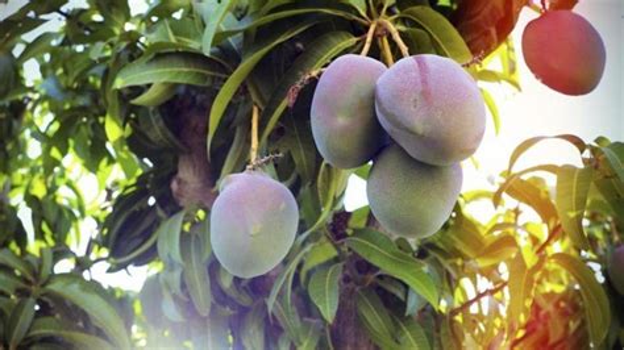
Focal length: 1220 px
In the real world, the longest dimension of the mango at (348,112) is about 0.3 feet.
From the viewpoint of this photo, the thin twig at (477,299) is 5.4 feet away.
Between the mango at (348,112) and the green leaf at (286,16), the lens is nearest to the mango.
